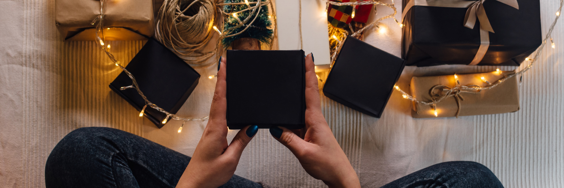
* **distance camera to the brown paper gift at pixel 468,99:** 54.2 cm.
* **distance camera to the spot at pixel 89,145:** 45.8 cm.
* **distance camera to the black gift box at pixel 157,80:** 52.2 cm.
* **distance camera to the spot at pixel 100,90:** 56.5 cm.
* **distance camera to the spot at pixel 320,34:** 53.2 cm.
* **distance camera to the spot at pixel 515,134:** 58.5 cm.
